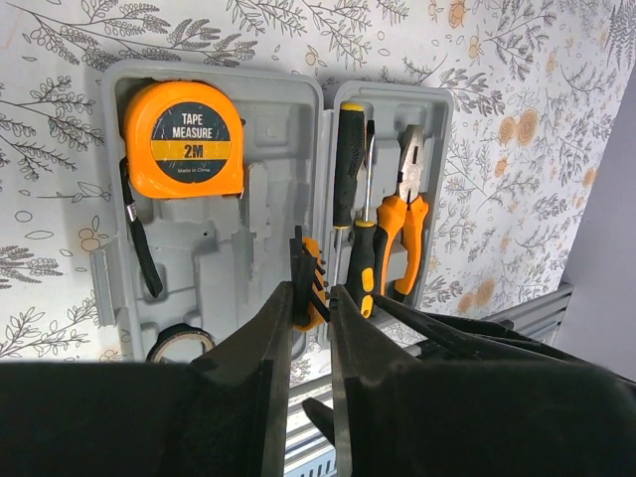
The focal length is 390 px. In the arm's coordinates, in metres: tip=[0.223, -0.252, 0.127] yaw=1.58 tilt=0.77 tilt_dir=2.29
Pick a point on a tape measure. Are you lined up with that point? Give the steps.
Tape measure: at (182, 124)
Spot straight below the gripper: (211, 221)
Gap right in the image ≈ -0.012 m
Gap up in the image ≈ 0.055 m
Image right, in the arm's axes = (cos(yaw), sin(yaw)) = (cos(1.58), sin(1.58)) = (-0.009, 1.000)
Image up, in the arm's axes = (-sin(yaw), cos(yaw)) = (-1.000, -0.009)
Move = gap right × image right + gap up × image up = -0.012 × (-0.009, 1.000) + 0.055 × (-1.000, -0.009) = (-0.055, -0.012) m
Goal = tip + move = (0.223, -0.252) + (-0.055, -0.012) = (0.168, -0.264) m
Distance to move = √((-0.055)² + (-0.012)²) = 0.056 m
Lined up (within 0.02 m)? 0.056 ≥ 0.02, so no
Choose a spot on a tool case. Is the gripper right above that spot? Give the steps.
Tool case: at (220, 248)
Spot straight below the gripper: (211, 221)
Gap right in the image ≈ 0.003 m
Gap up in the image ≈ -0.019 m
Image right, in the arm's axes = (cos(yaw), sin(yaw)) = (cos(1.58), sin(1.58)) = (-0.009, 1.000)
Image up, in the arm's axes = (-sin(yaw), cos(yaw)) = (-1.000, -0.009)
Move = gap right × image right + gap up × image up = 0.003 × (-0.009, 1.000) + (-0.019) × (-1.000, -0.009) = (0.019, 0.003) m
Goal = tip + move = (0.223, -0.252) + (0.019, 0.003) = (0.242, -0.249) m
Distance to move = √(0.019² + 0.003²) = 0.019 m
Lined up (within 0.02 m)? 0.019 < 0.02, so yes
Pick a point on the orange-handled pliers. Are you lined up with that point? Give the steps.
Orange-handled pliers: at (402, 211)
Spot straight below the gripper: (211, 221)
Gap right in the image ≈ 0.150 m
Gap up in the image ≈ -0.020 m (measured parallel to the ground, though from here the point appears above the landing spot)
Image right, in the arm's axes = (cos(yaw), sin(yaw)) = (cos(1.58), sin(1.58)) = (-0.009, 1.000)
Image up, in the arm's axes = (-sin(yaw), cos(yaw)) = (-1.000, -0.009)
Move = gap right × image right + gap up × image up = 0.150 × (-0.009, 1.000) + (-0.020) × (-1.000, -0.009) = (0.019, 0.150) m
Goal = tip + move = (0.223, -0.252) + (0.019, 0.150) = (0.242, -0.102) m
Distance to move = √(0.019² + 0.150²) = 0.151 m
Lined up (within 0.02 m)? 0.151 ≥ 0.02, so no
